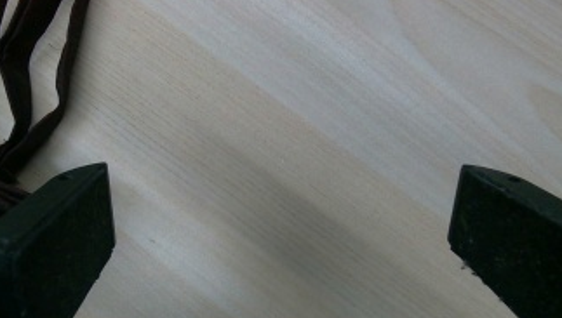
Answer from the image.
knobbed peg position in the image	no knobbed peg visible
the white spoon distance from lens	no white spoon in this image
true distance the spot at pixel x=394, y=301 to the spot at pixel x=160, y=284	9 cm
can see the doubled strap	true
